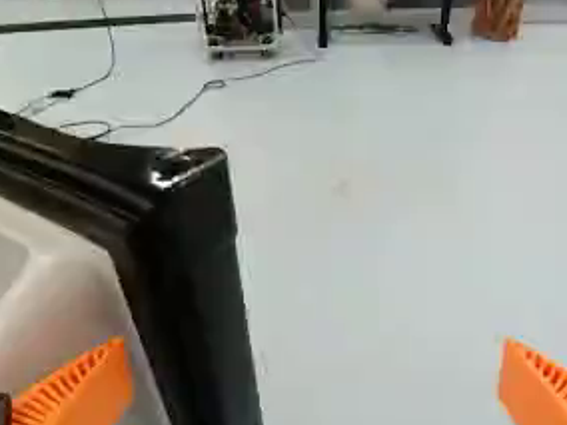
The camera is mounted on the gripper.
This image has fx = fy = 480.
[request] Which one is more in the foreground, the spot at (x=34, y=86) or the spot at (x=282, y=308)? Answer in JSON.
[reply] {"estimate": "spot at (x=282, y=308)"}
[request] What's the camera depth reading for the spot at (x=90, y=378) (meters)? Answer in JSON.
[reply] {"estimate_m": 0.15}
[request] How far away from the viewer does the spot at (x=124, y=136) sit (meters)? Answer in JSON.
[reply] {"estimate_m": 2.31}
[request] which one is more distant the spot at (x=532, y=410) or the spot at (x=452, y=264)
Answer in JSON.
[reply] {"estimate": "spot at (x=452, y=264)"}
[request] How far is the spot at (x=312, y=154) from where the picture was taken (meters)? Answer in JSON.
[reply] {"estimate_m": 2.03}
